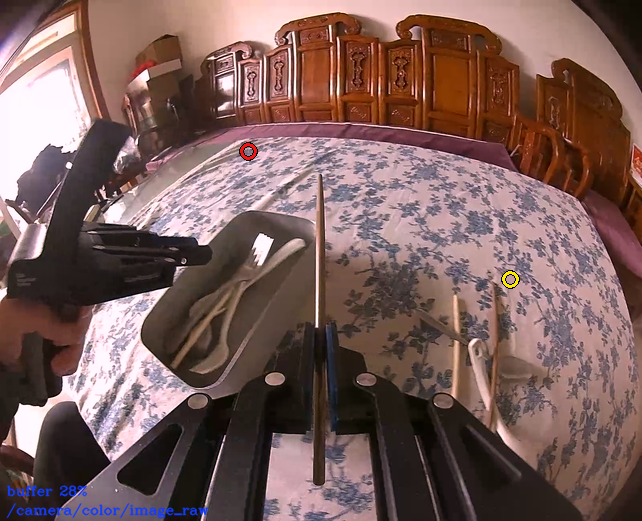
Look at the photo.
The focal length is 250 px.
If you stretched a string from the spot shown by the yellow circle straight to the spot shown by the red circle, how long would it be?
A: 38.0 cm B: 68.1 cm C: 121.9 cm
B
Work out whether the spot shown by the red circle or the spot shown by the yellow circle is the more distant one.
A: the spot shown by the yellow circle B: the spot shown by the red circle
B
